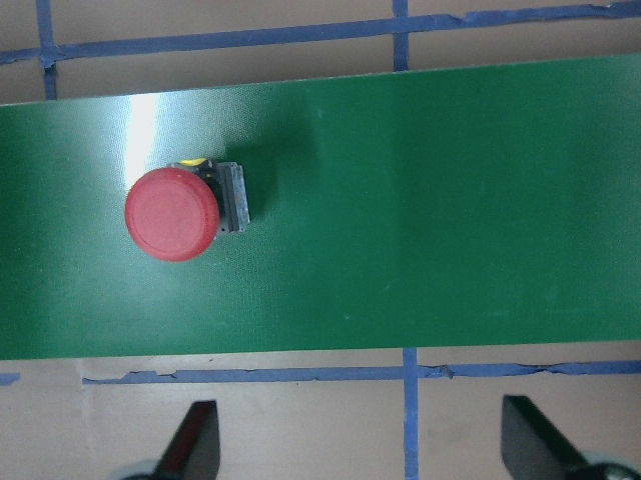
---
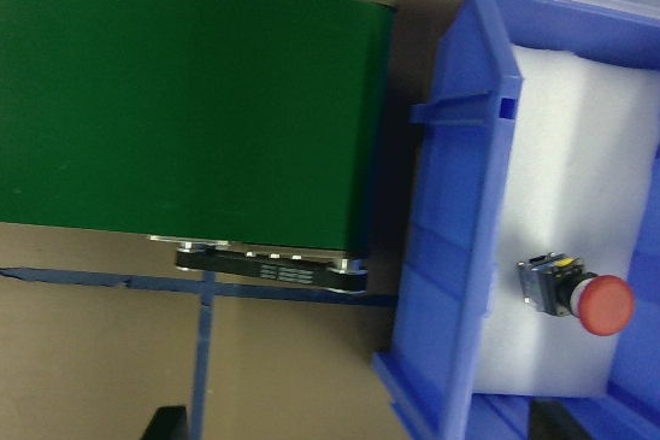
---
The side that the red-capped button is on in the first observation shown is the left.
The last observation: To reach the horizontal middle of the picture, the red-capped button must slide left.
